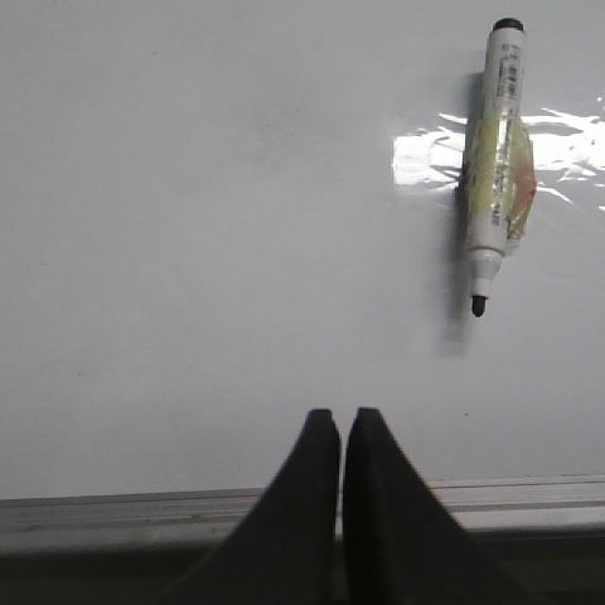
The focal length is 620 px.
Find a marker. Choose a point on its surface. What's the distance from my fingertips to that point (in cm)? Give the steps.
Where the fingertips would meet: at (341, 454), depth ~ 11.6 cm
Marker: at (492, 179), depth ~ 24.3 cm
Forward = object depth - fingertip depth = 24.3 - 11.6 = 12.7 cm
Right of the fingertips ~ 5.8 cm
Down from the fingertips ~ -7.1 cm
Straight-line distance = sqrt(forward**2 + right**2 + down**2) = sqrt(12.7**2 + 5.8**2 + (-7.1)**2) = 15.7 cm
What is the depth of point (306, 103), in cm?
28.4
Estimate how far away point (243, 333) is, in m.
0.251
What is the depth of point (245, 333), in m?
0.251
